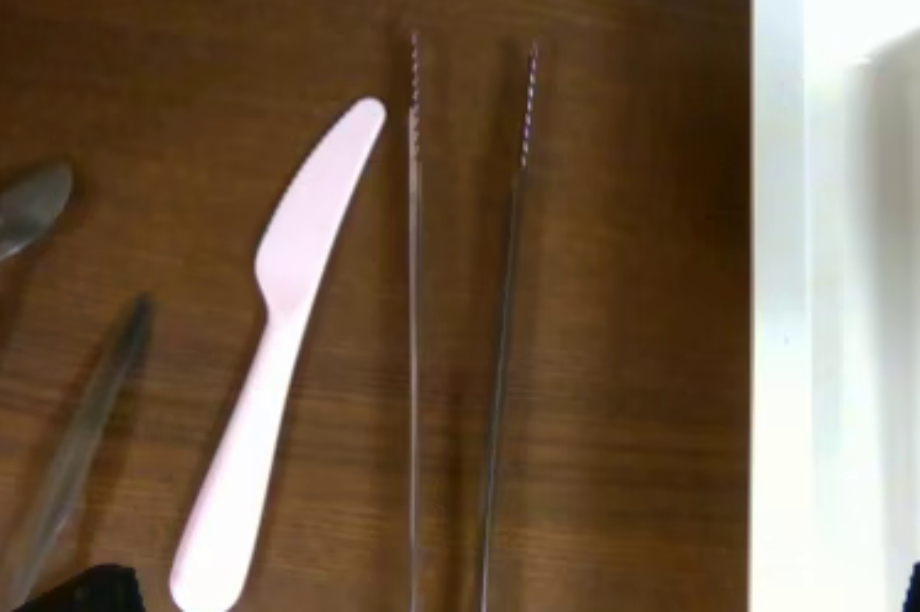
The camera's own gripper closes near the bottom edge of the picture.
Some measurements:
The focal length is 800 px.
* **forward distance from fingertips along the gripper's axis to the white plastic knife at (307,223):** 7 inches.
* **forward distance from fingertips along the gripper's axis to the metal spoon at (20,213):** 7 inches.
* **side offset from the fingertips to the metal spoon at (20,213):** Left by 6 inches.
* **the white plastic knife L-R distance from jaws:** Left by 3 inches.
